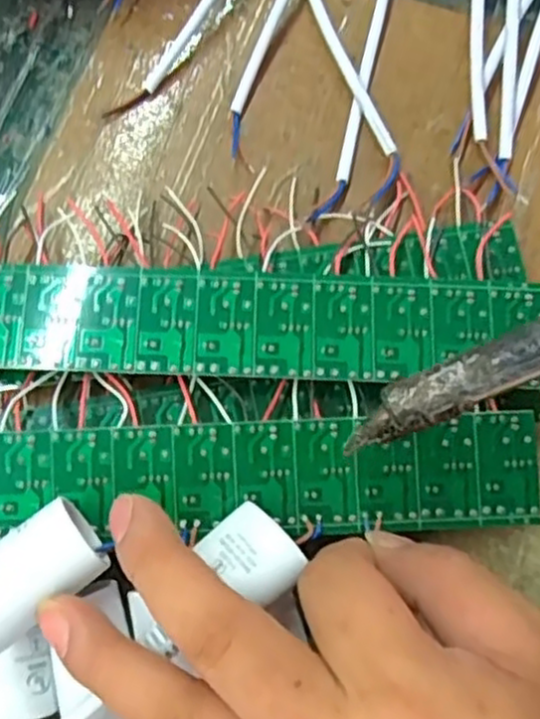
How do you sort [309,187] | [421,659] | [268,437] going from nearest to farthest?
[421,659], [268,437], [309,187]

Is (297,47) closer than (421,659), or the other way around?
(421,659)

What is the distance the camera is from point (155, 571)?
19.5 cm

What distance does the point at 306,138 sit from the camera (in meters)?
0.314

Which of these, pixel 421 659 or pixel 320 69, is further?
pixel 320 69

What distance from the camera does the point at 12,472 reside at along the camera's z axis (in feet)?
0.789

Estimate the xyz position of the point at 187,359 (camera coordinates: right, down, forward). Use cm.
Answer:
(-2.9, 0.0, 25.3)

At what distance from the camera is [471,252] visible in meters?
0.286

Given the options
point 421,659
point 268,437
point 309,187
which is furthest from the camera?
point 309,187

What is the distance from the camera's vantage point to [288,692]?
0.180 metres

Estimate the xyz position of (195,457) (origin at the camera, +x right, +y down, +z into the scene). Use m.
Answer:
(-0.026, 0.033, 0.247)

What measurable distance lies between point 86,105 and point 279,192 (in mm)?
92

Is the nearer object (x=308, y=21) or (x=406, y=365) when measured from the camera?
(x=406, y=365)

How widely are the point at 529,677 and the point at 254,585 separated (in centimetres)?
7.4

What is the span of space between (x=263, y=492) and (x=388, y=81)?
187mm

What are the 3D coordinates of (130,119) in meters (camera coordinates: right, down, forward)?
(-0.060, -0.103, 0.311)

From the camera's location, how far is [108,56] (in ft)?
1.044

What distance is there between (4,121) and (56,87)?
0.089 ft

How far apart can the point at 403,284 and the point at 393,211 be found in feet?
0.182

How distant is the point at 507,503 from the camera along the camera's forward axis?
0.839 feet

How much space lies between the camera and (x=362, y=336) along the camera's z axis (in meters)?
0.258

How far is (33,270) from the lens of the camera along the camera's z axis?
10.15 inches

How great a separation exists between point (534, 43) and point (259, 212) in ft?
0.470
